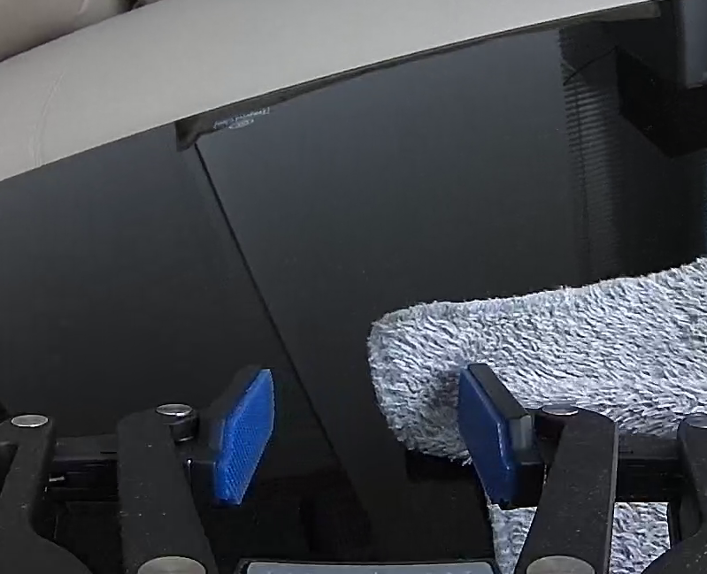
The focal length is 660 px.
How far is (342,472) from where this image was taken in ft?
0.618

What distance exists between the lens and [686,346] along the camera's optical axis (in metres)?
0.171

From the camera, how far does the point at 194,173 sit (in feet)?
1.196

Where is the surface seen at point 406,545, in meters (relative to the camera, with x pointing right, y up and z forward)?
(0.013, -0.068, 0.165)

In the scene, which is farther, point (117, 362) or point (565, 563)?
point (117, 362)

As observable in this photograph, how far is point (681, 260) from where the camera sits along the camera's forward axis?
0.698ft

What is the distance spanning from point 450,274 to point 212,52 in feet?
1.630

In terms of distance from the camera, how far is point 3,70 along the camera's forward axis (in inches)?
35.61

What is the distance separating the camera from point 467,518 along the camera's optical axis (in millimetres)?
166

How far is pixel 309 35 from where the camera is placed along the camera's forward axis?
1.966ft

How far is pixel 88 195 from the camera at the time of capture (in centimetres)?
38.2

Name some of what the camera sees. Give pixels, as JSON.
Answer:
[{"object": "black glass table", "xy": [489, 180]}]

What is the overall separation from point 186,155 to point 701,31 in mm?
326

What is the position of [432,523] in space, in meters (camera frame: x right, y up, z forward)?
(0.020, -0.063, 0.168)

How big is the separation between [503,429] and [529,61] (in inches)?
12.16

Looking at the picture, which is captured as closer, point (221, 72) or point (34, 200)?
point (34, 200)

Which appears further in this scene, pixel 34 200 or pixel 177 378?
pixel 34 200
